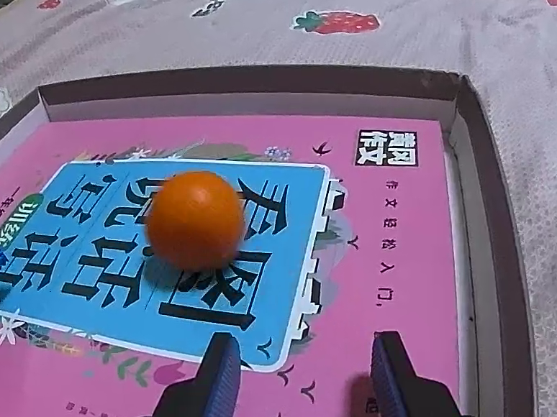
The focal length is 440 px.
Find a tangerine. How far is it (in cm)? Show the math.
Location: (196, 223)
Edges: (190, 171), (199, 270)
Size in pixels = sqrt((199 - 190)**2 + (270 - 171)**2) = 99 px
Real size ~ 3.7 cm
Distance from the camera = focal length * real size / size in pixels = 440 * 3.7 / 99 = 16.4 cm
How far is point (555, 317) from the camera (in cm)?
14.5
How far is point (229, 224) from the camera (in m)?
0.16
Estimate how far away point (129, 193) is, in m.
0.21
